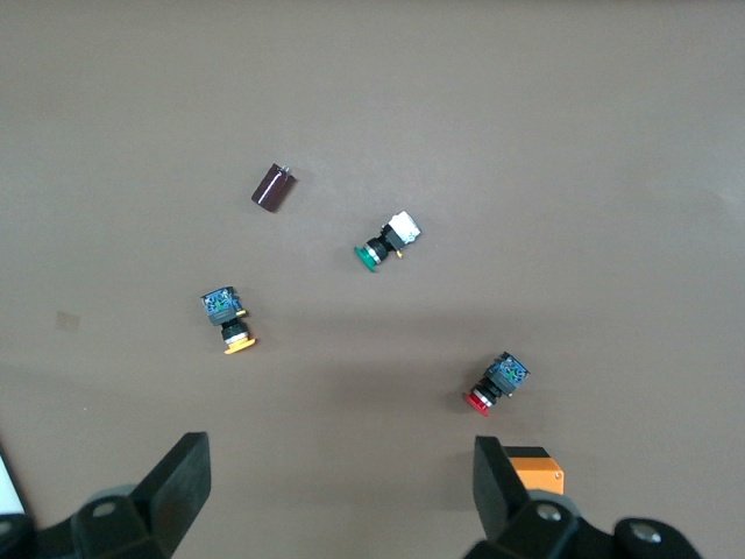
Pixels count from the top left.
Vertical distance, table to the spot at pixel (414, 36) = 0 millimetres
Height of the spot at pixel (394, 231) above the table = 27 millimetres
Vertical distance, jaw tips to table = 403 millimetres
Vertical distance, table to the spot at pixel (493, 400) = 24 millimetres
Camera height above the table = 561 millimetres
